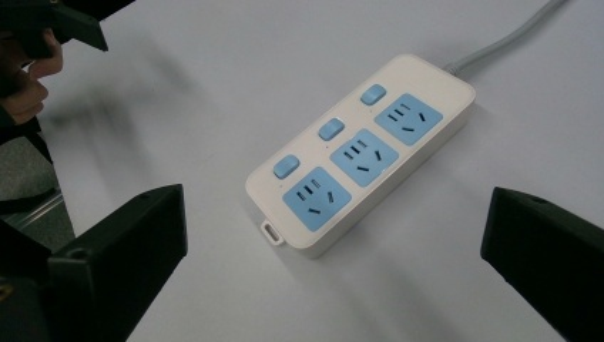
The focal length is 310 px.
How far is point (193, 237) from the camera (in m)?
0.242
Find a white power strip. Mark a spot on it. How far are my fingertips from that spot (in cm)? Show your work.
Where the fingertips would meet: at (326, 188), depth ≈ 11.2 cm
White power strip: at (324, 181), depth ≈ 20.4 cm
Forward = object depth − fingertip depth = 20.4 − 11.2 = 9.2 cm
Right of the fingertips ≈ 0.6 cm
Down from the fingertips ≈ 0.1 cm
Total distance = √(forward² + right² + down²) = √(9.2² + 0.6² + 0.1²) = 9.2 cm
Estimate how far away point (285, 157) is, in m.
0.218
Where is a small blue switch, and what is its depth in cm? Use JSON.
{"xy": [373, 93], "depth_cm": 22.8}
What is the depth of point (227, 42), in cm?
35.3
